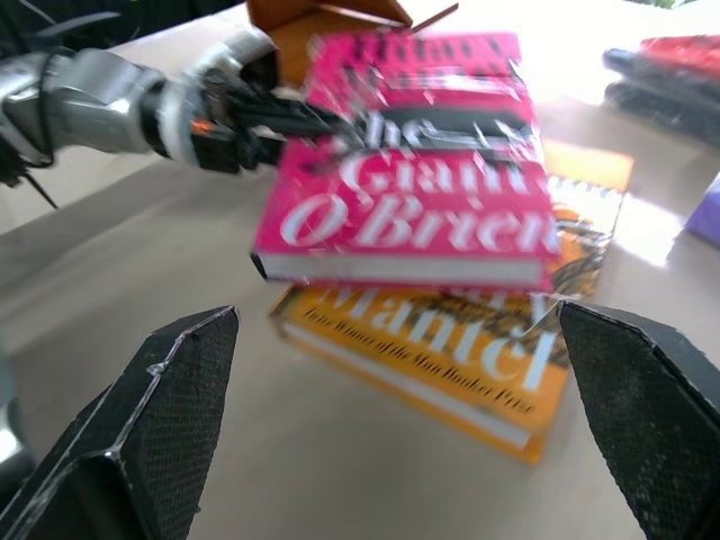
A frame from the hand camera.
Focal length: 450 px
Which is nearer to the camera, would you say: the surface at [678, 501] or the surface at [173, 128]? Use a full sentence.
Between the surface at [173, 128] and the surface at [678, 501], the nearer to the camera turns out to be the surface at [678, 501].
closer one? the surface at [641, 518] / the surface at [372, 57]
Use a full sentence.
Between the surface at [641, 518] and the surface at [372, 57], the lens is nearest to the surface at [641, 518].
What is the Euclidean distance between the surface at [431, 333] and the surface at [372, 57] in m? Use a full sentence.
distance from the surface at [431, 333] to the surface at [372, 57] is roughly 0.200 metres
How far is the surface at [153, 109] from me, looking through this camera in m? Use a full sentence.
Along the camera's viewing axis, the surface at [153, 109] is 0.276 metres out.
